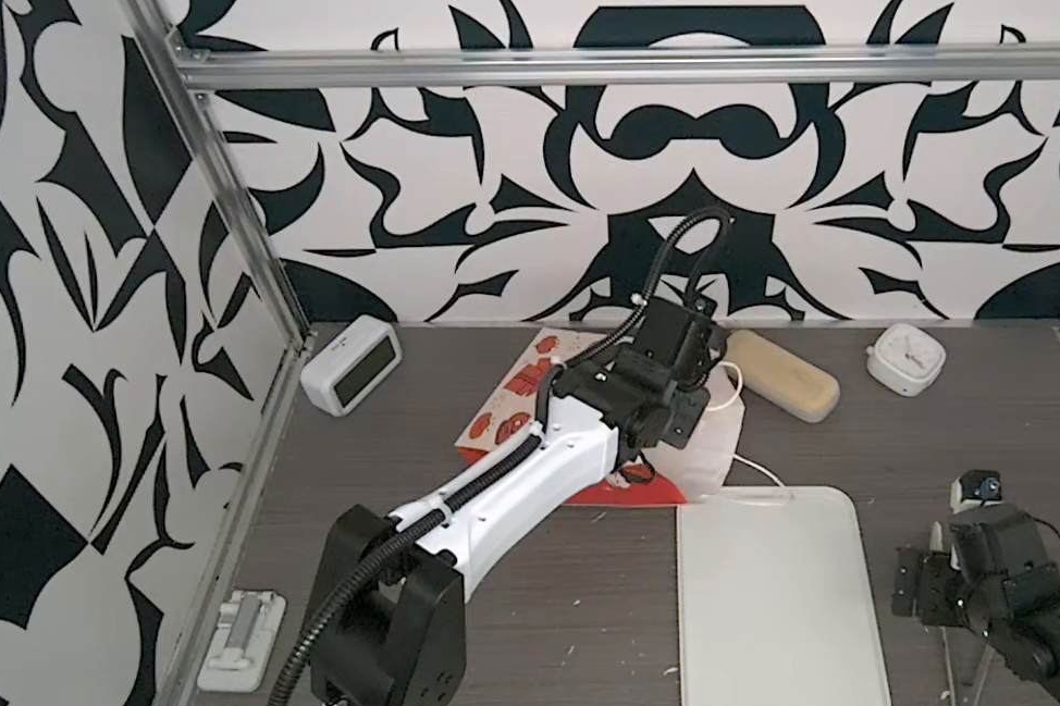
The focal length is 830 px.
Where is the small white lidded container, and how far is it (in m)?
(907, 359), 1.148 m
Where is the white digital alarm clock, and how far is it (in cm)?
(358, 361), 109.5 cm
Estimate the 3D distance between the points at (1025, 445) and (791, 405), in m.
0.320
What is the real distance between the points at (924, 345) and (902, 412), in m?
0.107
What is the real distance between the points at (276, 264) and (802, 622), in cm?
87.2
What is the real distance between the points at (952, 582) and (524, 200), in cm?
72.7
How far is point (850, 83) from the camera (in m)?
0.998
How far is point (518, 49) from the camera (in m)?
0.960
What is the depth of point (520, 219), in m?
1.139
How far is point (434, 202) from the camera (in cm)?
112.8
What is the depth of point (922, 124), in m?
1.032
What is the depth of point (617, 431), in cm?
62.4
